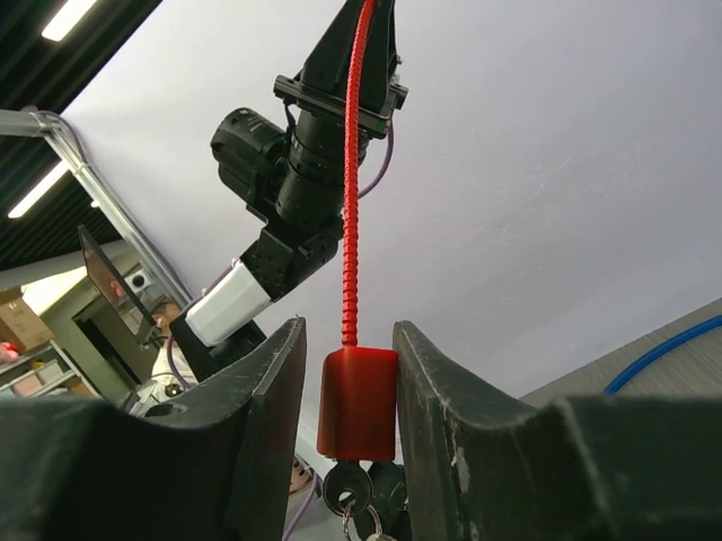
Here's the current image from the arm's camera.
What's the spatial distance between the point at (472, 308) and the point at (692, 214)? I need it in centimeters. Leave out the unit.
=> 37.4
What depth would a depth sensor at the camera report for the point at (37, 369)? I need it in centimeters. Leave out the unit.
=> 362.6
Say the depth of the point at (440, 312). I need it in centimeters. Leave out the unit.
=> 82.0
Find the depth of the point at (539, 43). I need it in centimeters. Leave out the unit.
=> 67.2
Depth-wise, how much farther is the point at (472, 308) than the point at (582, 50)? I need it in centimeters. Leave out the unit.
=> 14.1
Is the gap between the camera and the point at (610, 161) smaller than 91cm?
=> Yes.
